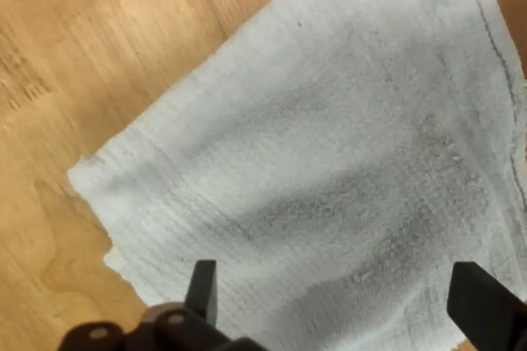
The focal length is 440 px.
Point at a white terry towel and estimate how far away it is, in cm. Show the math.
Location: (320, 167)
Edge pixels: (100, 219), (524, 158)
Size in pixels = √((524 - 100)² + (219 - 158)²) = 428 px
Actual size ≈ 22.7 cm
Depth = focal length × actual size / size in pixels = 440 × 22.7 / 428 = 23.3 cm
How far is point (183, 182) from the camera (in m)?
0.23
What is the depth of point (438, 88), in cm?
21.9
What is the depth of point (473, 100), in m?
0.22
